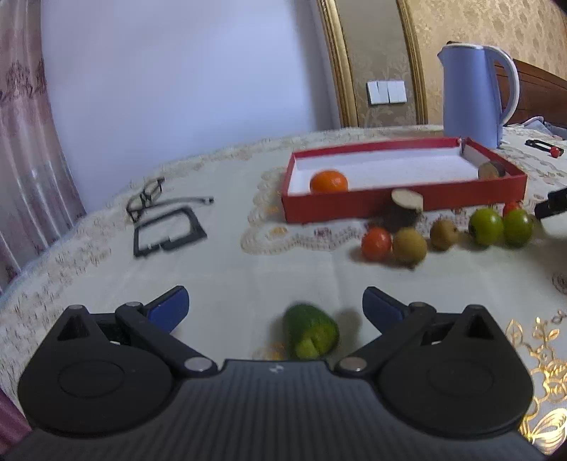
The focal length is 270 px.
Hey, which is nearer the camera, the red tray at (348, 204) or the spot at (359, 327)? spot at (359, 327)
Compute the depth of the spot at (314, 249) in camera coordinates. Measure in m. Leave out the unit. 0.231
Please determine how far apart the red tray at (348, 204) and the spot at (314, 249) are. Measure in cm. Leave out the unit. 6.1
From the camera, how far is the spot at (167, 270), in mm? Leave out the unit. 243
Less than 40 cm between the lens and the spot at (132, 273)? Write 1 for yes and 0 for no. 1
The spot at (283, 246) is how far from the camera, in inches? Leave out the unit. 9.6
